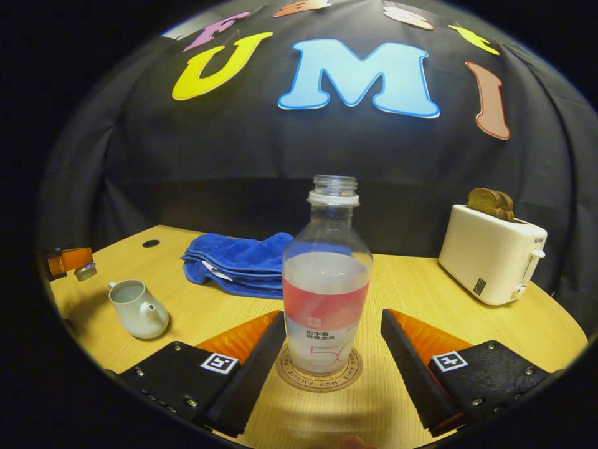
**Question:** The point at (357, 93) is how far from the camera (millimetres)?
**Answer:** Close to 356 mm.

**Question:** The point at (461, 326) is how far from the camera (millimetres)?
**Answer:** Close to 178 mm.

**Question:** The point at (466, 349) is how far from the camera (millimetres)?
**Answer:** Close to 51 mm.

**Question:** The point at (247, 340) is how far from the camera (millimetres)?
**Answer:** Close to 99 mm.

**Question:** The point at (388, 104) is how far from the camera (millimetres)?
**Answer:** Close to 346 mm.

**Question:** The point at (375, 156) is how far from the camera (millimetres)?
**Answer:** Close to 392 mm.

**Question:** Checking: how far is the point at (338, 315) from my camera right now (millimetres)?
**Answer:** It's 108 mm away.

